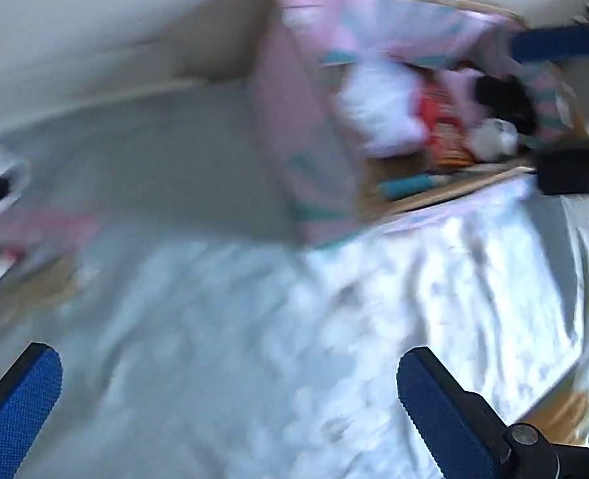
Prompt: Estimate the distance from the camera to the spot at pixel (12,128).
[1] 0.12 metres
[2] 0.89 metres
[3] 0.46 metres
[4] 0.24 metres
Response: [4]

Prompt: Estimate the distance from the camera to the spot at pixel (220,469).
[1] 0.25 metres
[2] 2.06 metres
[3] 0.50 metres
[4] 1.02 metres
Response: [1]

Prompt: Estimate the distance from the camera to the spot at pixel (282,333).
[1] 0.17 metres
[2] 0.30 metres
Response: [2]

